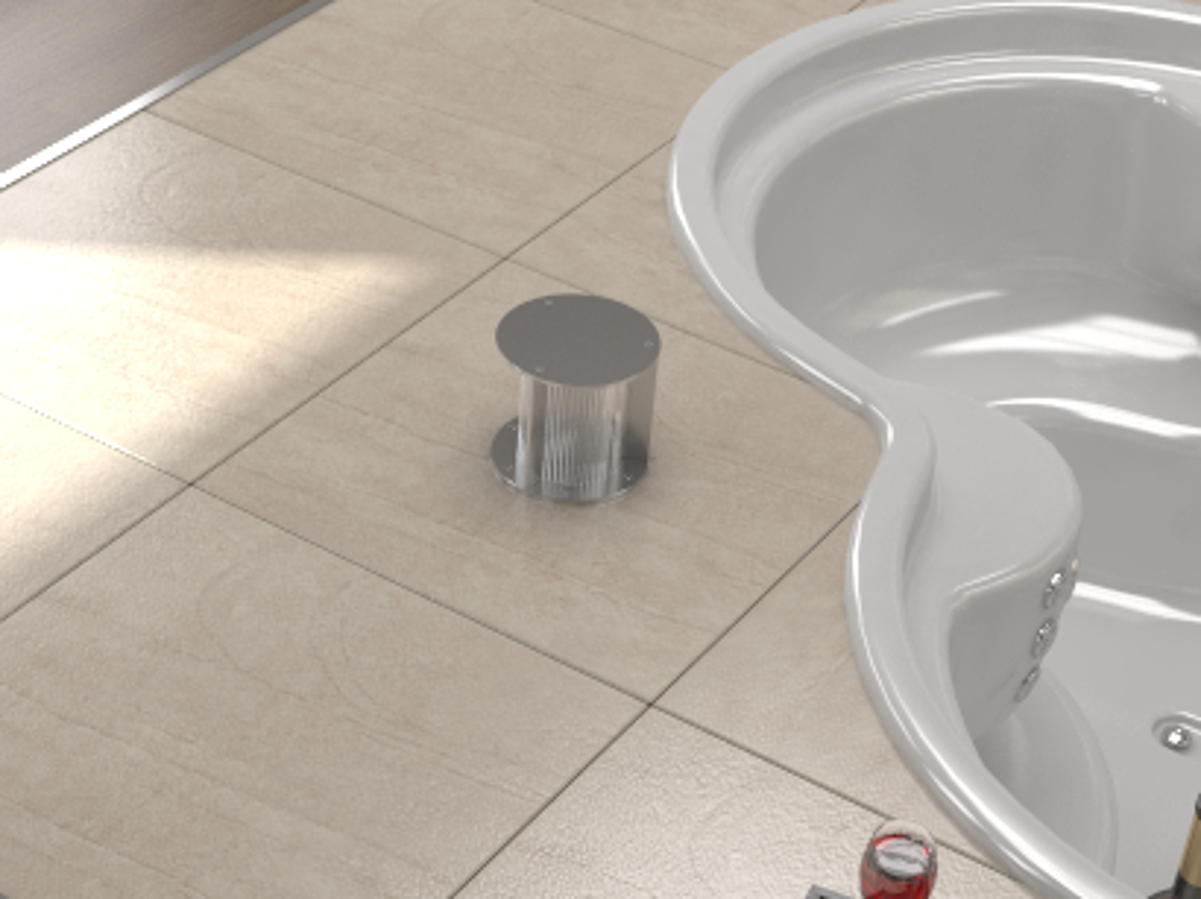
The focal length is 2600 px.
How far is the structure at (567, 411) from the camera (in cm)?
238.9
